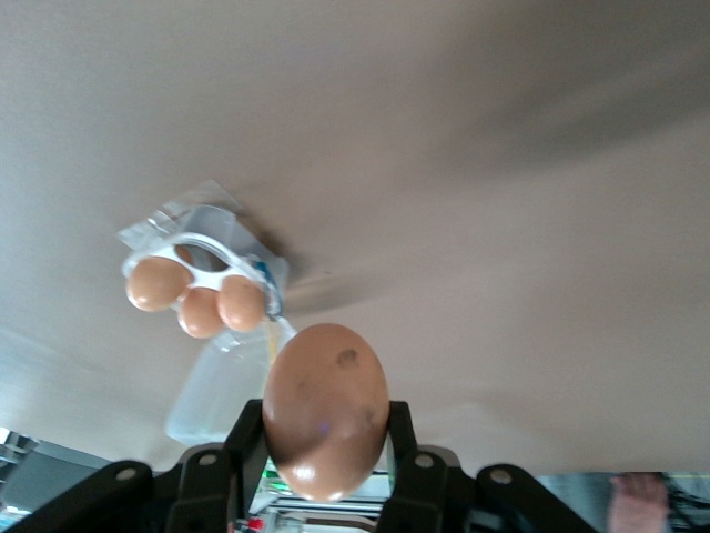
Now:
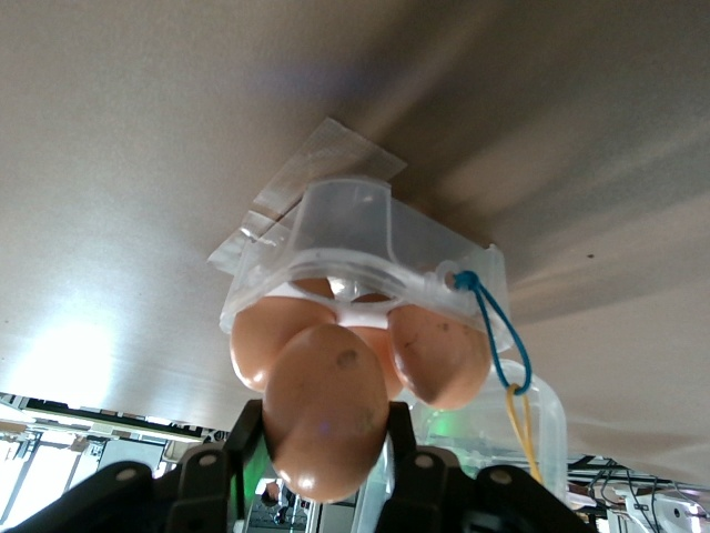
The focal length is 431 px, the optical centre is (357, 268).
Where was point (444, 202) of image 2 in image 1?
[260, 229]
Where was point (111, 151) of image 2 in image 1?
[93, 161]
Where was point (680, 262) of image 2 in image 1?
[366, 283]
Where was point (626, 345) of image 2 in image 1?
hidden
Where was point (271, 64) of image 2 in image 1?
[193, 153]
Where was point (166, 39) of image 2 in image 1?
[151, 132]
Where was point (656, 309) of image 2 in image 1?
[366, 312]
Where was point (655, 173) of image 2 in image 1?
[343, 236]
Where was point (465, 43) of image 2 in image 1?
[268, 170]
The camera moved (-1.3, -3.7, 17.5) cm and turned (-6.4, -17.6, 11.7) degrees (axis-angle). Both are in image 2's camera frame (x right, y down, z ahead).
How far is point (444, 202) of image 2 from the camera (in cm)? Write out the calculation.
In image 1: (260, 229)
Lens distortion: small
Corrected for the turn = (260, 229) rotated by (6.4, 17.6, -11.7) degrees = (382, 188)
Shift in x = 382 − 444 = -62 px
Pixels from centre = 382 − 357 = 25 px
Depth = (focal length × move right − pixels from centre × move ahead) / shift = (431 × (-1.3) − 25 × 17.5) / (-62) = (-560.3 − 437.5) / (-62) = -997.8 / (-62) = 16.1 cm
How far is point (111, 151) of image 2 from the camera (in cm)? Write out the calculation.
In image 1: (93, 161)
Lens distortion: small
Corrected for the turn = (93, 161) rotated by (6.4, 17.6, -11.7) degrees = (227, 164)
Shift in x = 227 − 111 = 116 px
Pixels from centre = 227 − 357 = -130 px
Depth = (focal length × move right − pixels from centre × move ahead) / shift = (431 × (-1.3) − (-130) × 17.5) / 116 = (-560.3 − (-2275)) / 116 = 1714.7 / 116 = 14.8 cm
